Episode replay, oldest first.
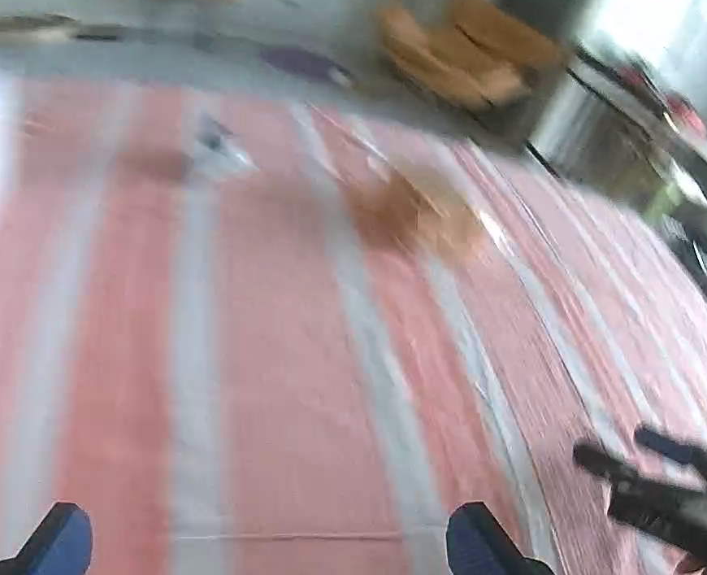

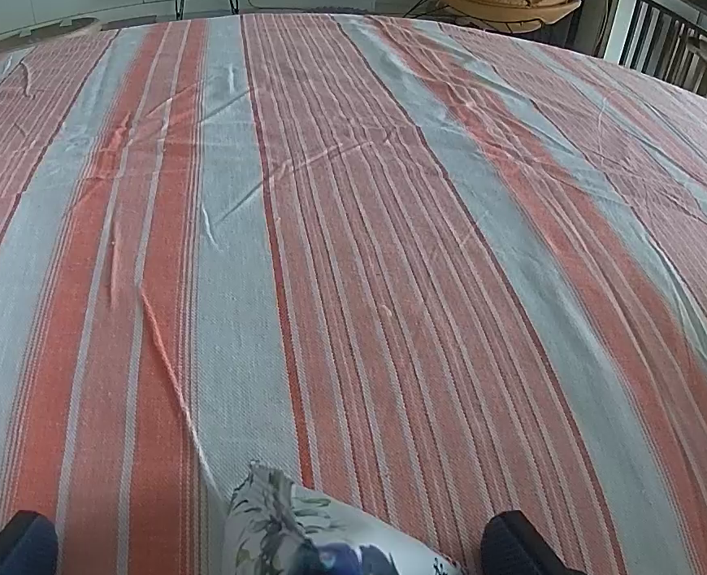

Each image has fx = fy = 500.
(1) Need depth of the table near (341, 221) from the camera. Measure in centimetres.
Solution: 19.0 cm.
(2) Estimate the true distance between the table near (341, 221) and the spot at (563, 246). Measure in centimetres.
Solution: 9.5 cm.
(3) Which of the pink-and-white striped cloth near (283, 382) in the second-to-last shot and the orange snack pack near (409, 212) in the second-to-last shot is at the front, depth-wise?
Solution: The pink-and-white striped cloth.
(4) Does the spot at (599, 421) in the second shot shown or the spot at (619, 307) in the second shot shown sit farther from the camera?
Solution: The spot at (619, 307) in the second shot shown.
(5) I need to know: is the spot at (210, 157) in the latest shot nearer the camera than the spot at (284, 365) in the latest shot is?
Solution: No.
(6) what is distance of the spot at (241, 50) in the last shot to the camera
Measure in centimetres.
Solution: 33.1 cm.
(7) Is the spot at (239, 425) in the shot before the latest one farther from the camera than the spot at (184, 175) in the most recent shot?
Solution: Yes.
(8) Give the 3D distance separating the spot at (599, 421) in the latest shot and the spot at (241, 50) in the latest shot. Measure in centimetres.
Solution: 32.5 cm.
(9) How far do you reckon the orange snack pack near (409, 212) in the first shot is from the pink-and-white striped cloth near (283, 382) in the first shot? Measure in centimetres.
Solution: 18.3 cm.
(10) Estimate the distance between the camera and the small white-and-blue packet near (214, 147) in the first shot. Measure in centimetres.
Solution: 37.9 cm.
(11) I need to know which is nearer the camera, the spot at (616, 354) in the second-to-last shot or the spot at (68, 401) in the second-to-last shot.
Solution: The spot at (68, 401) in the second-to-last shot.
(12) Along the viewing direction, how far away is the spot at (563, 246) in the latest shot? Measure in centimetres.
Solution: 20.1 cm.
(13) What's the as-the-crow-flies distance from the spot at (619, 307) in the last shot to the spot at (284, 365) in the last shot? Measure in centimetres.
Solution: 13.3 cm.
